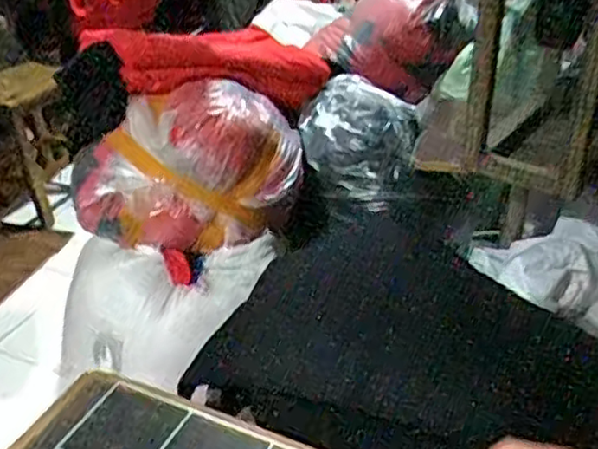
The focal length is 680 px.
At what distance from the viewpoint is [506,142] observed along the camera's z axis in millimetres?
1521

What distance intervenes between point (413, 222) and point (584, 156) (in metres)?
0.387

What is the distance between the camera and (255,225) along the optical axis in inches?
56.54

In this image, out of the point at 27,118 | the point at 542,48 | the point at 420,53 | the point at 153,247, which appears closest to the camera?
the point at 542,48

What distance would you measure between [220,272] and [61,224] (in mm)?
1525

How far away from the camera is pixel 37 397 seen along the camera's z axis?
1.982 metres

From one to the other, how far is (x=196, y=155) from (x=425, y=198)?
0.513 metres

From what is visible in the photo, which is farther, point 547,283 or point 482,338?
point 547,283

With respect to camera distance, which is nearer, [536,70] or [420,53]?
[536,70]

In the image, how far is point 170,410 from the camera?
726mm

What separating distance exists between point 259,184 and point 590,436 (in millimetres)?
798

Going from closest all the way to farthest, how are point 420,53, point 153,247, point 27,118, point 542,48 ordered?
point 542,48 → point 153,247 → point 420,53 → point 27,118

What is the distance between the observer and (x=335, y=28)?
1.994m

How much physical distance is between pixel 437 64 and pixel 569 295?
0.901m

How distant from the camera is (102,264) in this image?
1.556 meters

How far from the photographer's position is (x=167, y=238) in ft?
4.641

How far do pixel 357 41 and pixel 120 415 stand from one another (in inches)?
59.51

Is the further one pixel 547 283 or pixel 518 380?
pixel 547 283

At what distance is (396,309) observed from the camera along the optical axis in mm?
1235

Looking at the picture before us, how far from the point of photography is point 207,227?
1408 millimetres

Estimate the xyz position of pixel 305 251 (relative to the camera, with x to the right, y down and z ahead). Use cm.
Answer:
(1.3, 5.8, 143.8)

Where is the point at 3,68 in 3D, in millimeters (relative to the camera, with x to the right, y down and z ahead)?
(-1087, -576, 2532)

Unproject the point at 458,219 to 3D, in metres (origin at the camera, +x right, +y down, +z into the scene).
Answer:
(0.370, -0.011, 1.561)
